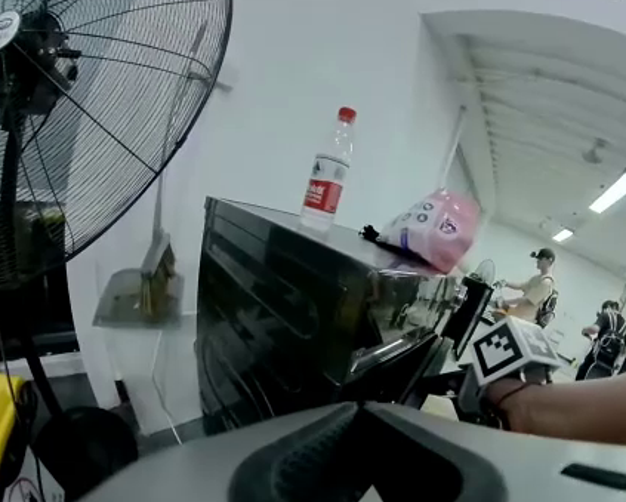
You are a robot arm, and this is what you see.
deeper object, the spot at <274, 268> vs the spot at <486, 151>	The spot at <486, 151>.
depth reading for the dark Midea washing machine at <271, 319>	0.304m.
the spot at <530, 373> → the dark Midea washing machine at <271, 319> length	0.333m.
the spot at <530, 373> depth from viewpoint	0.142m.
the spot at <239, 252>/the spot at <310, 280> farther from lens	The spot at <239, 252>.
